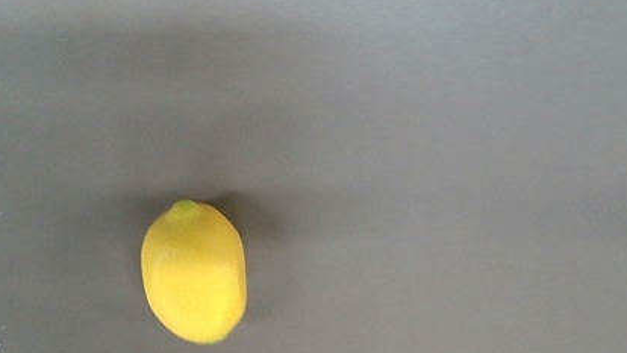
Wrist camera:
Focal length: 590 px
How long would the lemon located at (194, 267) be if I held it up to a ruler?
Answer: about 8.3 cm
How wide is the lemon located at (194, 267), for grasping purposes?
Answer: about 5.8 cm
